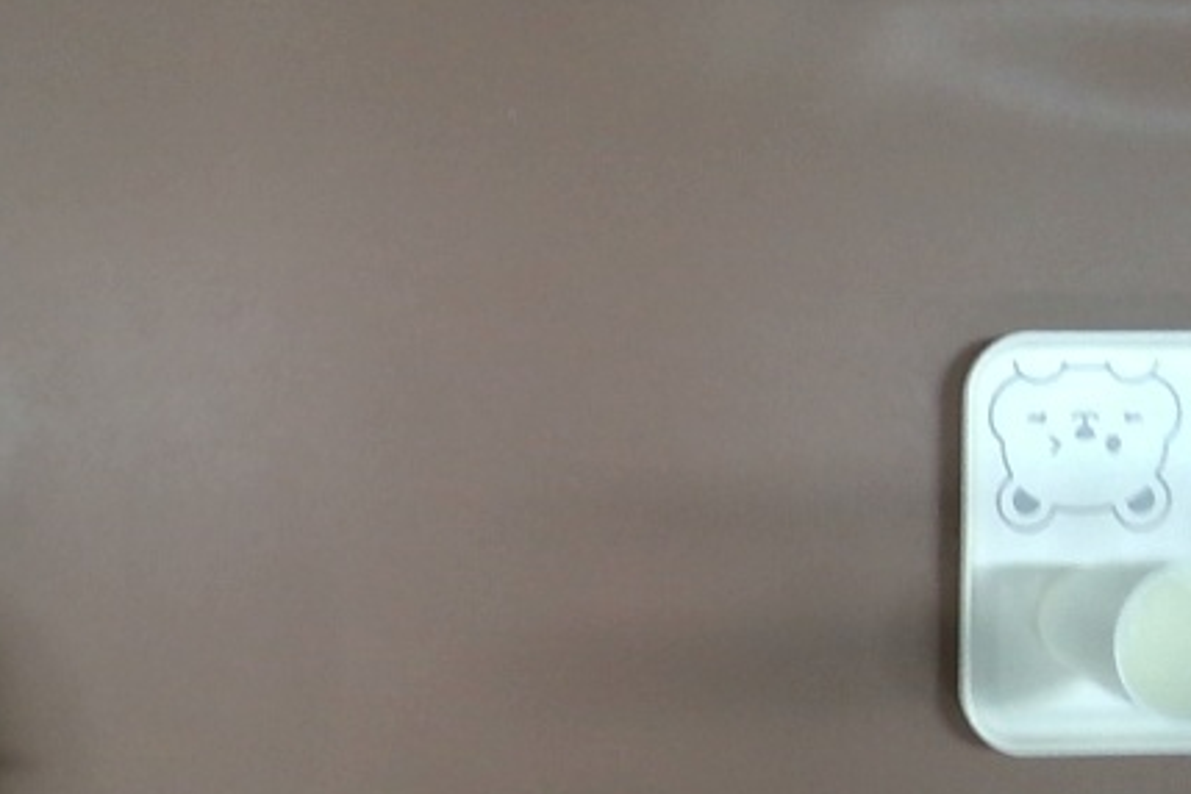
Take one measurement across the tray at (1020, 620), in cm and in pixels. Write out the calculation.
True size ≈ 22.4 cm
Edge pixels: (1141, 334), (1141, 753)
Size in the image = 753 − 334 = 419 px
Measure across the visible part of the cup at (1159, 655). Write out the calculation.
True size ≈ 6.8 cm
Edge pixels: (1159, 567), (1159, 712)
Size in the image = 712 − 567 = 145 px
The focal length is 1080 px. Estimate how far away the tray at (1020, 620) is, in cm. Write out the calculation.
Depth = focal length × true size / size in the image = 1080 × 22.4 / 419 = 57.7 cm
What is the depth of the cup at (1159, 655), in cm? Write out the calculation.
Depth = focal length × true size / size in the image = 1080 × 6.8 / 145 = 50.6 cm
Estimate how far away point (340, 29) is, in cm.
56.4
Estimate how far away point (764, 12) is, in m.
0.565
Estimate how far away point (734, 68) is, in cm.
56.6
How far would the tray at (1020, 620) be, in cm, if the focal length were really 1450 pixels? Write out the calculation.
Depth = focal length × true size / size in the image = 1450 × 22.4 / 419 = 77.5 cm
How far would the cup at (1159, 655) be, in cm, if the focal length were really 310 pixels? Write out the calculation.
Depth = focal length × true size / size in the image = 310 × 6.8 / 145 = 14.5 cm
